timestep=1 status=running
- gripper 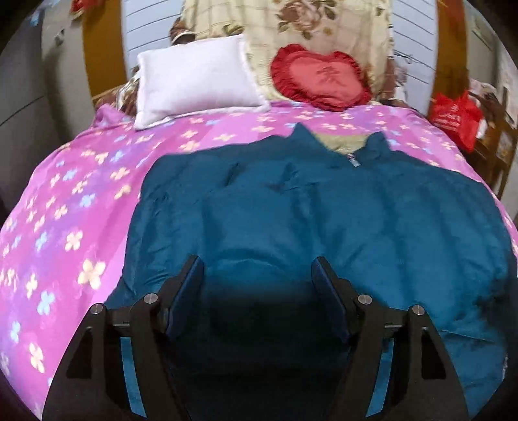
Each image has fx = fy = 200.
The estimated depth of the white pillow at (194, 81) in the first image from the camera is 49.5 cm.
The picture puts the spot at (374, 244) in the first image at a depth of 11.2 cm.
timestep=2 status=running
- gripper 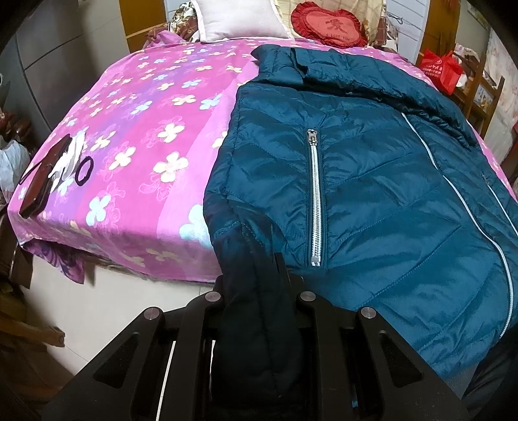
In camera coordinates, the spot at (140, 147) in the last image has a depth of 21.3 cm.
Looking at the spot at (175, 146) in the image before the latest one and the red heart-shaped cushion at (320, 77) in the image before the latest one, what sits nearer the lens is the spot at (175, 146) in the image before the latest one.
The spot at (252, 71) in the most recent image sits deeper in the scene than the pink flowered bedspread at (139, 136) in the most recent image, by 11.2 cm.
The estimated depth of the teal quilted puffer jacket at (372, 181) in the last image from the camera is 16.2 cm.
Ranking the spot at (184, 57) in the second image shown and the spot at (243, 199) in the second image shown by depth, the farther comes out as the spot at (184, 57) in the second image shown.
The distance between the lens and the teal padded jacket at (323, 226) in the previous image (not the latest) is 13.0 cm.
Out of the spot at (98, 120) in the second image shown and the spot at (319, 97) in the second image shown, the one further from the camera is the spot at (98, 120) in the second image shown.
